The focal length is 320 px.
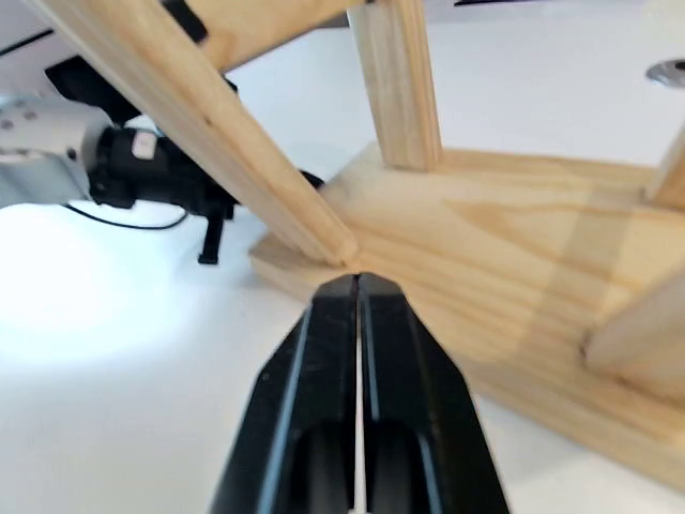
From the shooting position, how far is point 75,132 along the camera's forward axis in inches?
8.17

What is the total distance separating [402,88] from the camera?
0.215m

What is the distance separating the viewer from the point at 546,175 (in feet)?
0.709

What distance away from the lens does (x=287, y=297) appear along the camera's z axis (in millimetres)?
213

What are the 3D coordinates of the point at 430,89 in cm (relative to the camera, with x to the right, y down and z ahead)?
(5.5, -12.1, 21.5)

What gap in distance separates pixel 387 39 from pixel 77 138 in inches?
8.09

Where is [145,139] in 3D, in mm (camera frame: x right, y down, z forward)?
(-143, -93, 230)

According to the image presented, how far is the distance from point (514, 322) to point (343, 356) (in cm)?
11.9

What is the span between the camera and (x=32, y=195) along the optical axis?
0.702ft

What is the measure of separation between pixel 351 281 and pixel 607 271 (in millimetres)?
145

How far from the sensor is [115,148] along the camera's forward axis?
22.6cm

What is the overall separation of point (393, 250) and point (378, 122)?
4.14 inches

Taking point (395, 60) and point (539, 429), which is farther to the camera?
point (395, 60)

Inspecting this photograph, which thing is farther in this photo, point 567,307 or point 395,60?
point 395,60

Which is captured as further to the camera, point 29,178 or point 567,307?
point 29,178

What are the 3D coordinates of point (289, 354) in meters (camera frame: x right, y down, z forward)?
(-0.011, 0.016, 0.064)

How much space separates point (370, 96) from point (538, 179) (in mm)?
127

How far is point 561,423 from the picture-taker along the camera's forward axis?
133mm

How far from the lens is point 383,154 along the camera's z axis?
0.262 m

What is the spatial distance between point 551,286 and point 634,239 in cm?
5.3

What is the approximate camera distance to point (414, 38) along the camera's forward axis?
19.7 cm
